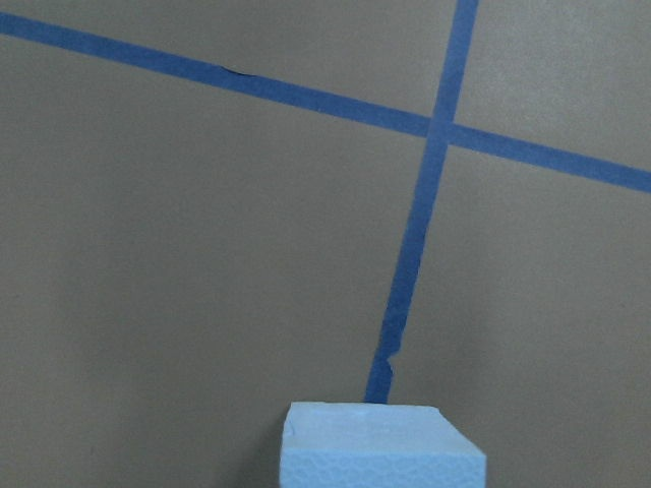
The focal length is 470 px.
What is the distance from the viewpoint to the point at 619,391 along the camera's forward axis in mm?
201

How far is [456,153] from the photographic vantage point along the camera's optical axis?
0.695ft

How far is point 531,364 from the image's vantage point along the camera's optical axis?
0.663ft

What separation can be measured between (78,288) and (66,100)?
3.26 inches

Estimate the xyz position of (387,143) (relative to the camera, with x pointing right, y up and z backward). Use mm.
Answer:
(28, 44, -211)

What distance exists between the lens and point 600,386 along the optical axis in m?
0.201

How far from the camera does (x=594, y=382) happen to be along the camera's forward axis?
0.661ft

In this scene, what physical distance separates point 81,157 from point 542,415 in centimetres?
22.8

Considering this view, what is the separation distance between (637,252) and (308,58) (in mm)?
171

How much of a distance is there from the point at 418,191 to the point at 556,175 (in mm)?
63

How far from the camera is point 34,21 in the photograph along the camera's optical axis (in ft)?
0.688

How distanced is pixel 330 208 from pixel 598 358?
0.133m

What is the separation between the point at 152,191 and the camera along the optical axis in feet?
0.678

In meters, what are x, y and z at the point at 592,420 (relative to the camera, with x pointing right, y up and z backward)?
(0.114, -0.076, -0.200)

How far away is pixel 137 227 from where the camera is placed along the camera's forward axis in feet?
0.671

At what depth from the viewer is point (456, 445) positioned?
0.146m

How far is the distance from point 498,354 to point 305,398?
8.5cm

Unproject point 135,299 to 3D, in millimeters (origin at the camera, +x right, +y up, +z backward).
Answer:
(-81, -25, -201)
